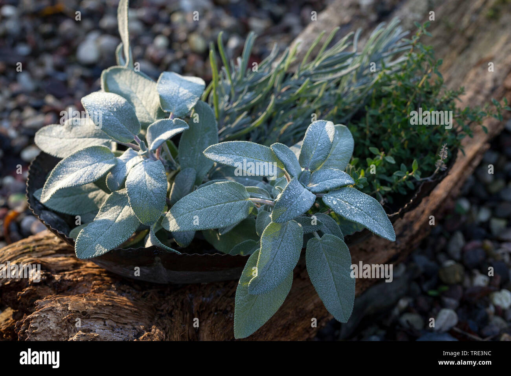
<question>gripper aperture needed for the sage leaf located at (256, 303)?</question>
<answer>30 millimeters</answer>
